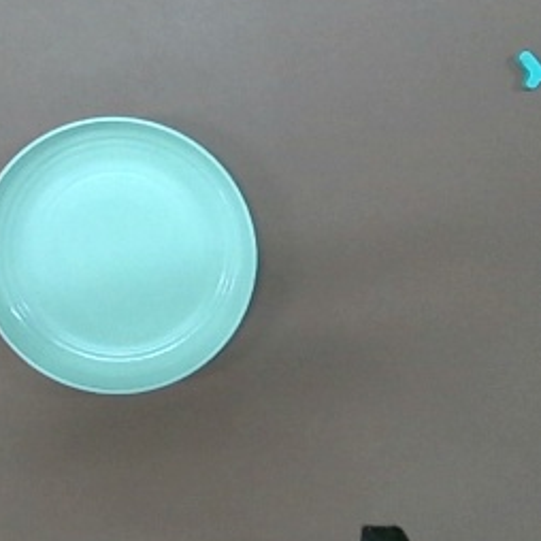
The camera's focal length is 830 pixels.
- how wide would u say the green plate seen at (113, 235) is
(Unit: mm) Answer in JSON.
- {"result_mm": 197}
- Work out how far the green plate seen at (113, 235) is from the camera's viewpoint. (Unit: mm) Answer in JSON.
- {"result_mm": 596}
